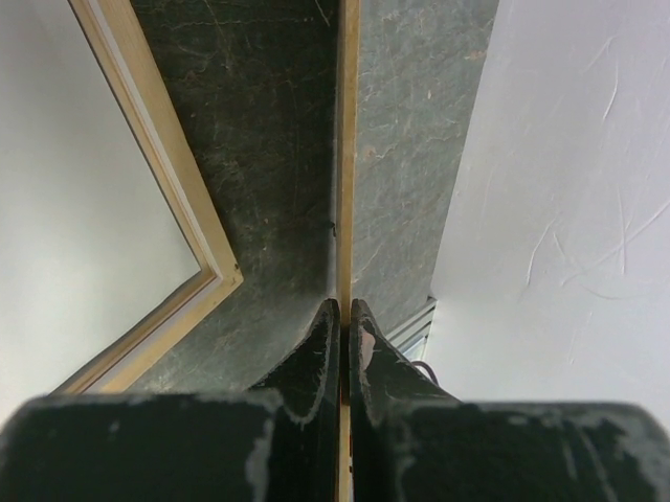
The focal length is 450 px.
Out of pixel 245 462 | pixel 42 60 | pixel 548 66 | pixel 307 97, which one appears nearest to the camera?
pixel 245 462

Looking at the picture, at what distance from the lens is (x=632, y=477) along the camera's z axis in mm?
30

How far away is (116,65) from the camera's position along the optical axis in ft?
0.72

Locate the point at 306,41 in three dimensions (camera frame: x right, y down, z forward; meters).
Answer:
(-0.021, -0.152, 0.329)

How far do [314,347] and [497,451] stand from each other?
0.07m

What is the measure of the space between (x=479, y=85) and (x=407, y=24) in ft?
0.79

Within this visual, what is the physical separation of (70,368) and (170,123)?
0.15 m

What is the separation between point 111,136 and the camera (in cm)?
24.2

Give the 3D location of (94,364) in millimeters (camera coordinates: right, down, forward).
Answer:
(-145, 69, 277)

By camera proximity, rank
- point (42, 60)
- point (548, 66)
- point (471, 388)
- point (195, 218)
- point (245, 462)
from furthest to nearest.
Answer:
point (471, 388) > point (548, 66) > point (195, 218) > point (42, 60) > point (245, 462)

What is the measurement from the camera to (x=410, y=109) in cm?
48.6

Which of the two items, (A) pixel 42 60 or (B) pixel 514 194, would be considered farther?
(B) pixel 514 194

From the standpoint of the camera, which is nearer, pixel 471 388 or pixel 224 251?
pixel 224 251

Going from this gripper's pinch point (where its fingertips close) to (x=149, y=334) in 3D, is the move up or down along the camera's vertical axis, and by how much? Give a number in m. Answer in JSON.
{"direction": "down", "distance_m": 0.034}

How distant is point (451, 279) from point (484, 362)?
0.15 m

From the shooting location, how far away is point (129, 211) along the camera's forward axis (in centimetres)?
26.5

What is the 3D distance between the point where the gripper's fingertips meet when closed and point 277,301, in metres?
0.27

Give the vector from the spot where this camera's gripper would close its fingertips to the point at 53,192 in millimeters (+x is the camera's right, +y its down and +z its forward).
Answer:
(-143, -48, 80)

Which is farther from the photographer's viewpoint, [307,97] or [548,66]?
[548,66]

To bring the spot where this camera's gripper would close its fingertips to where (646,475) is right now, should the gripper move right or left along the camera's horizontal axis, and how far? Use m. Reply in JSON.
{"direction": "right", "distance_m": 0.017}

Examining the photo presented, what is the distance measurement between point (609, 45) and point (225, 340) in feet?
1.88

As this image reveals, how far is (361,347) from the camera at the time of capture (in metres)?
0.10

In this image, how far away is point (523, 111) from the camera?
625mm

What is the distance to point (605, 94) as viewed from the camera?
0.56 metres

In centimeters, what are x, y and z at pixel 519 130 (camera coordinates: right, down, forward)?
(26.4, -17.3, 63.5)

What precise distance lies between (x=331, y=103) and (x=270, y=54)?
80 millimetres

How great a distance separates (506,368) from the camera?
732 millimetres
